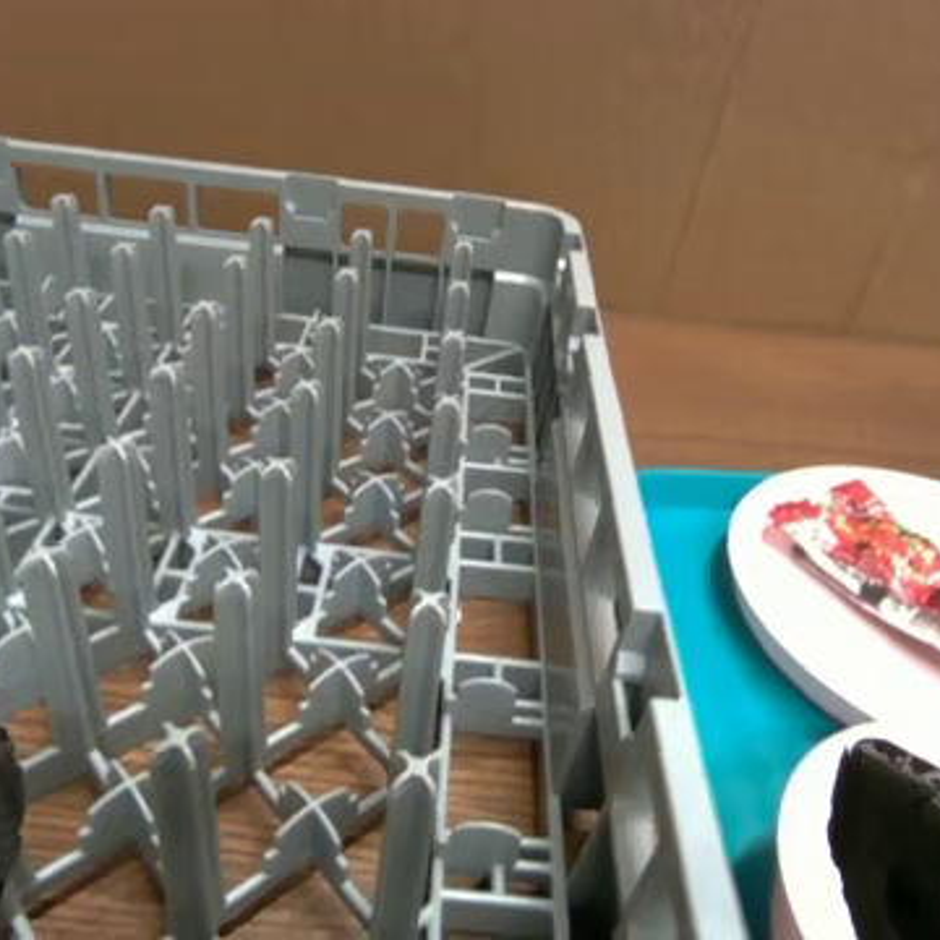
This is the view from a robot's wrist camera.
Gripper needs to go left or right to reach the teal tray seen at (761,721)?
right

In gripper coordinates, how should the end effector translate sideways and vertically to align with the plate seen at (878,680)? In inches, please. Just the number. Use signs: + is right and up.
7.0, -5.8

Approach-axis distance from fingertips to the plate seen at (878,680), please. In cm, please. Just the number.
19.3

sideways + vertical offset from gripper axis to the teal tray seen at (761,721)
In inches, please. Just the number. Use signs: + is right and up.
4.9, -6.1

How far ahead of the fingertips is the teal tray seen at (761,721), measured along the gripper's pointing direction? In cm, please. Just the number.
17.6

